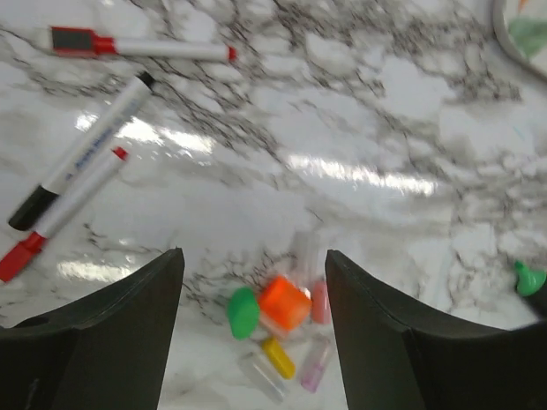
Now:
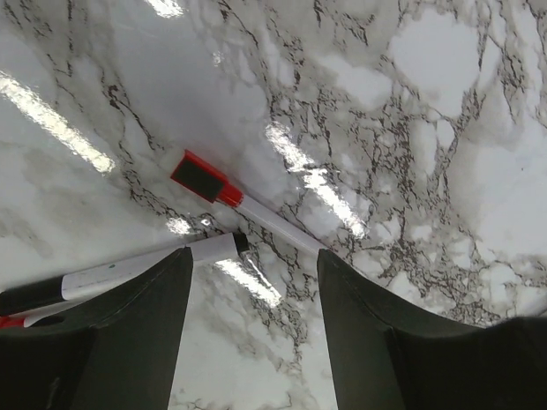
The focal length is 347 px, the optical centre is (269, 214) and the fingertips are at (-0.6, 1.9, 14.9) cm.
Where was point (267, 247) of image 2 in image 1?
[174, 76]
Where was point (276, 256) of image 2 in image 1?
[187, 79]
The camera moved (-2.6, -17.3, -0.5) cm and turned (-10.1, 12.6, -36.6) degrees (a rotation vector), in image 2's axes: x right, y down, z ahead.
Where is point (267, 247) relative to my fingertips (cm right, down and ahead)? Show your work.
Same point in image 1: (174, 76)
Lens distortion: small
With the camera's turn undone = (174, 76) rotated by (10.1, -12.6, 36.6) degrees = (220, -70)
Disparity in y = -70 − 247 = -317 px
Pixels from centre = -70 − 214 = -284 px
Depth = (focal length × move down − pixels from centre × move ahead) ÷ disparity = (347 × (-17.3) − (-284) × (-0.5)) ÷ (-317) = (-6003.1 − 142) ÷ (-317) = -6145.1 ÷ (-317) = 19.4 cm
Right of the camera = (x − centre x) × depth ÷ focal length = (267 − 269) × 19.4 ÷ 347 = -0.1 cm
Down from the camera = (y − centre y) × depth ÷ focal length = (247 − 214) × 19.4 ÷ 347 = 1.8 cm
From the fingertips = (right, down, depth) − fingertips = (-0.1, 1.8, 19.4) − (-0.6, 1.9, 14.9) = (0.5, -0.1, 4.5) cm
Between the fingers? no
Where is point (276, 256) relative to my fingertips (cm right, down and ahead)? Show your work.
Same point in image 1: (187, 79)
Lens distortion: small
With the camera's turn undone = (187, 79) rotated by (10.1, -12.6, 36.6) degrees = (230, -56)
Disparity in y = -56 − 256 = -312 px
Pixels from centre = -56 − 214 = -270 px
Depth = (focal length × move down − pixels from centre × move ahead) ÷ disparity = (347 × (-17.3) − (-270) × (-0.5)) ÷ (-312) = (-6003.1 − 135) ÷ (-312) = -6138.1 ÷ (-312) = 19.7 cm
Right of the camera = (x − centre x) × depth ÷ focal length = (276 − 269) × 19.7 ÷ 347 = 0.4 cm
Down from the camera = (y − centre y) × depth ÷ focal length = (256 − 214) × 19.7 ÷ 347 = 2.4 cm
From the fingertips = (right, down, depth) − fingertips = (0.4, 2.4, 19.7) − (-0.6, 1.9, 14.9) = (1.0, 0.5, 4.8) cm
Between the fingers? no
